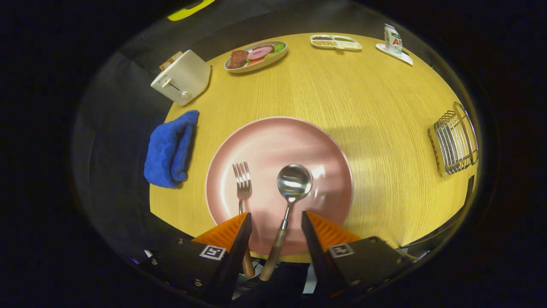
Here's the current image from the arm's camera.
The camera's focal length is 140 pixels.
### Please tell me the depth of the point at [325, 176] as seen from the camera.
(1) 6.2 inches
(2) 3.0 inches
1

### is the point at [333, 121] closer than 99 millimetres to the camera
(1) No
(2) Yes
1

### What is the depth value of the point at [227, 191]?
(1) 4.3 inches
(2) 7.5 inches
2

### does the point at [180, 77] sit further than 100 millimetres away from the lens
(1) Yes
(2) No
1

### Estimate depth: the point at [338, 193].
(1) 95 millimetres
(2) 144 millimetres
2

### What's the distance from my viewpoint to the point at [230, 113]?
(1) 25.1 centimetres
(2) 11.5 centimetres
1

